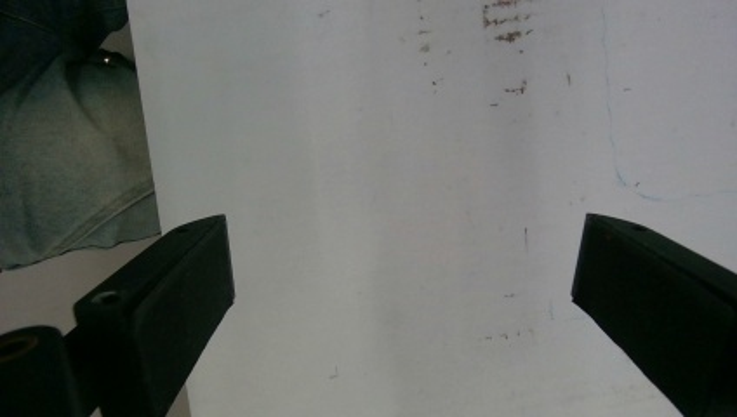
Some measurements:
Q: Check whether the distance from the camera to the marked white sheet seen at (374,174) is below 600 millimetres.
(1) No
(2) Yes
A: 2
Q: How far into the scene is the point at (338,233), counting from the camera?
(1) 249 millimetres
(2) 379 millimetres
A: 1
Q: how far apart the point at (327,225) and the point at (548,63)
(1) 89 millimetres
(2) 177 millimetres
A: 2
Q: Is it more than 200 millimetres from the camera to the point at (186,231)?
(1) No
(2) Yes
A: 1
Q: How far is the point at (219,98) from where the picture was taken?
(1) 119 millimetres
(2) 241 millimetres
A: 2
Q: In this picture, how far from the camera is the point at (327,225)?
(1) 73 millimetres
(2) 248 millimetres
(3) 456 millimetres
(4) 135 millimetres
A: 2
